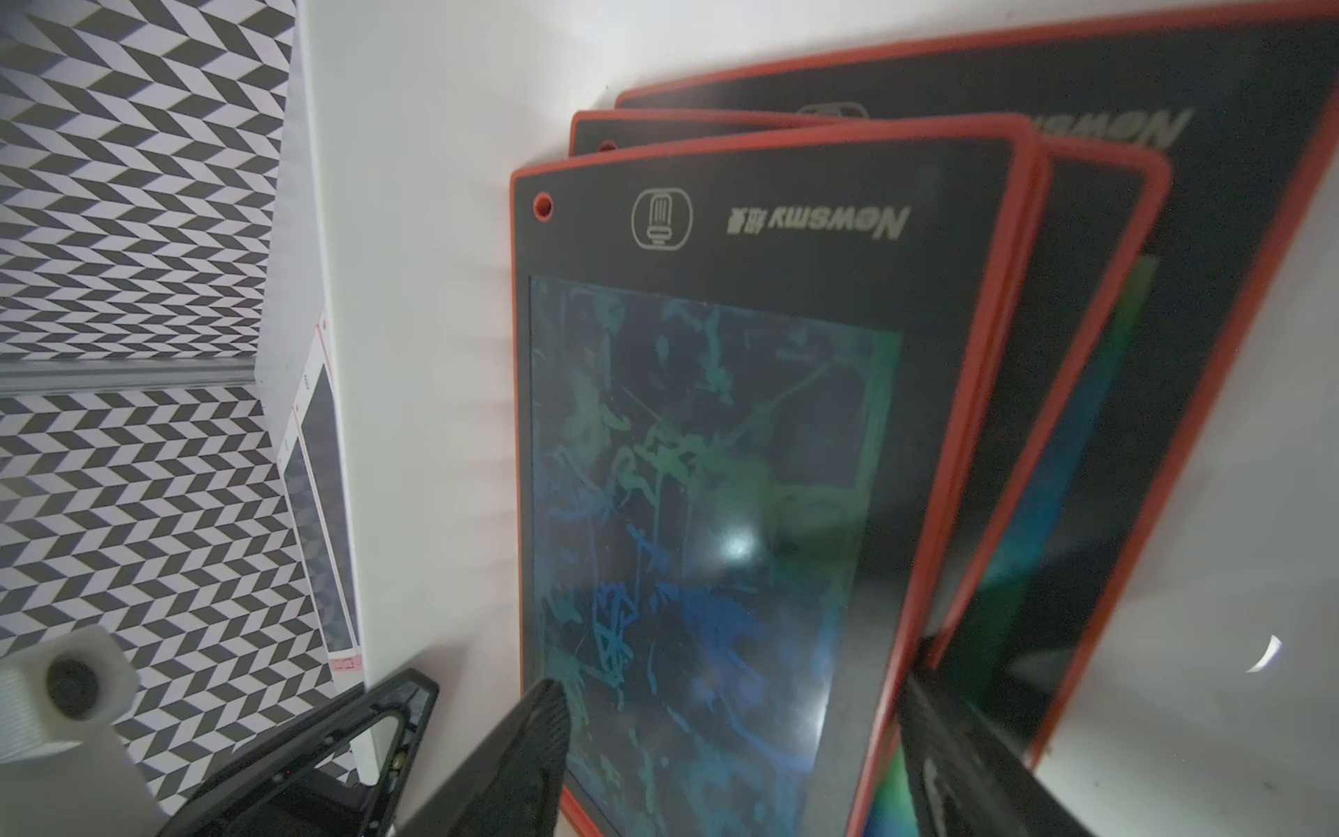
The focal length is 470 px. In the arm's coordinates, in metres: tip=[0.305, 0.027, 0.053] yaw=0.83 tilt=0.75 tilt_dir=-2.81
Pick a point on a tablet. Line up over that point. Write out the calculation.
Tablet: pixel (769, 289)
Going straight down, the gripper lands at: (721, 666)
Offset right in the image ≈ 0.011 m
Offset up in the image ≈ 0.075 m
Image right, in the arm's axes = (cos(yaw), sin(yaw)) = (cos(0.83), sin(0.83)) = (0.675, 0.738)
Image up, in the arm's axes = (-sin(yaw), cos(yaw)) = (-0.738, 0.675)
Move = offset right × image right + offset up × image up = 0.011 × (0.675, 0.738) + 0.075 × (-0.738, 0.675) = (-0.048, 0.059) m
Goal = tip + move = (0.305, 0.027) + (-0.048, 0.059) = (0.257, 0.086) m
Distance to move = √((-0.048)² + 0.059²) = 0.076 m
Lined up already (within 0.02 m)? 0.076 ≥ 0.02, so no
